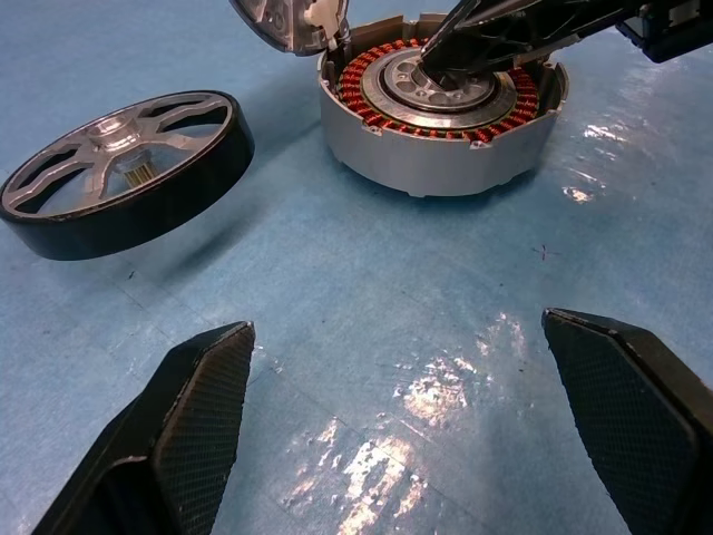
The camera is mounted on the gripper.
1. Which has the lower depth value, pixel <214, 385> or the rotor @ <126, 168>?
pixel <214, 385>
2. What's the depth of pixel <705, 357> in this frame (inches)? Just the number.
5.4
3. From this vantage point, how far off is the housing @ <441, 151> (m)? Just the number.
0.141
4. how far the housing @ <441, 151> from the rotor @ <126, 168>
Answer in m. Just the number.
0.100
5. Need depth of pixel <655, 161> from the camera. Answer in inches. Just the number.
7.4
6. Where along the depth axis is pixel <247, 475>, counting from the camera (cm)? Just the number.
11.1
